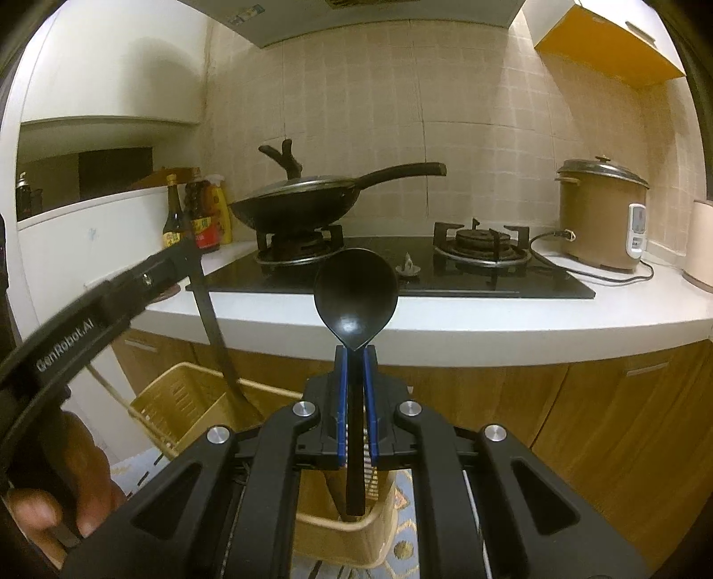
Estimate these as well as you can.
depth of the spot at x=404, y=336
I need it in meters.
0.294 m

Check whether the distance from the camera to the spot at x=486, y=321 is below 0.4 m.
yes

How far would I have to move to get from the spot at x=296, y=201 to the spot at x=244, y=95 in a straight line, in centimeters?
67.5 cm

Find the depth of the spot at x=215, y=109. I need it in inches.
31.0 in

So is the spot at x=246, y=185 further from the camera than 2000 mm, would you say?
no

